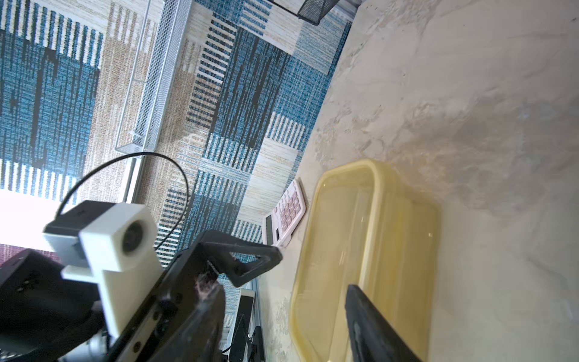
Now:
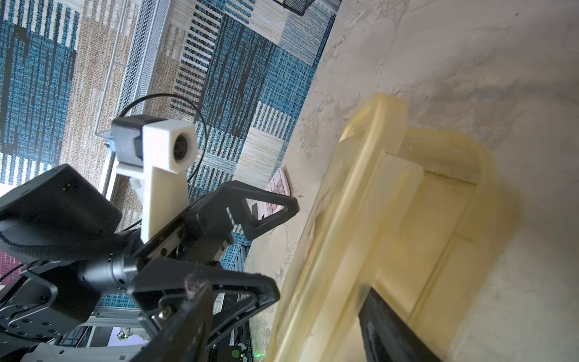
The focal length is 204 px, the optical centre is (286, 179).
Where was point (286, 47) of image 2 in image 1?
[301, 56]
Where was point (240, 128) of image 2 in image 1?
[254, 139]
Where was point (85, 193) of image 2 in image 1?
moved
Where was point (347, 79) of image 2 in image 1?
[366, 90]
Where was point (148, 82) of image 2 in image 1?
[166, 97]
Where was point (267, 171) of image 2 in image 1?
[281, 181]
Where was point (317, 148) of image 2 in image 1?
[334, 162]
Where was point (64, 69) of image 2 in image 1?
[88, 87]
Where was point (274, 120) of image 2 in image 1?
[288, 130]
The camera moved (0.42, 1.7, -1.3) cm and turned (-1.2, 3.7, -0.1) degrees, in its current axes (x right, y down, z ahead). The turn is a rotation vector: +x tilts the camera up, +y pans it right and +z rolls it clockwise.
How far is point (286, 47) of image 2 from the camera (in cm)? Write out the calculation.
In image 1: (301, 56)
Lens distortion: small, but non-square pixels can throw off triangulation
Estimated depth: about 55.4 cm
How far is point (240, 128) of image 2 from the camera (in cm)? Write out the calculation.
In image 1: (254, 139)
Lens distortion: small
Without the rotation = (254, 139) rotated by (1.2, -3.7, 0.1) degrees = (240, 134)
Parallax in y = 134 - 128 = 6 px, too small to triangulate
Estimated depth: about 58.4 cm
